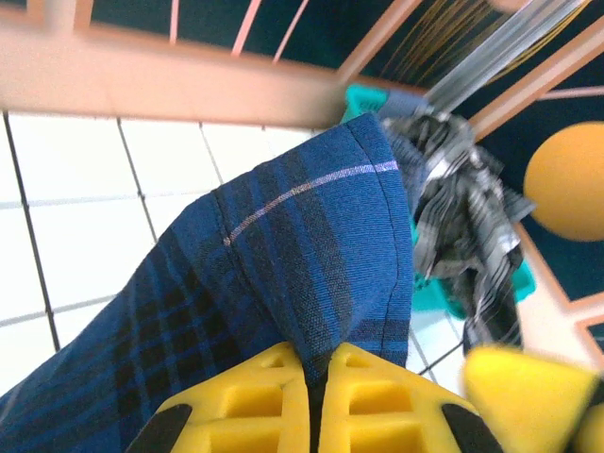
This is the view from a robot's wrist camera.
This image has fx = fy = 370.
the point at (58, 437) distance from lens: 4.6 inches
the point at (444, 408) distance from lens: 2.5 inches
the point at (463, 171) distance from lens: 18.9 inches
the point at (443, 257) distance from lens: 17.3 inches
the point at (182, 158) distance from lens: 17.3 inches
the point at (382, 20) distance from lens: 18.0 inches
